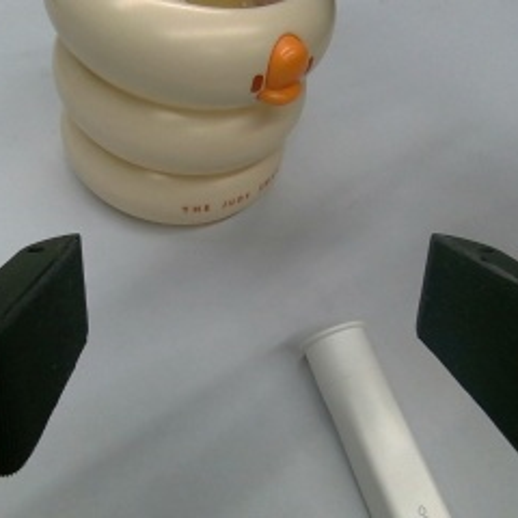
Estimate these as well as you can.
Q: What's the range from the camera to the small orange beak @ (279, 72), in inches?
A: about 5.7 inches
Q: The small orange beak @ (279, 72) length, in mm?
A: about 21 millimeters
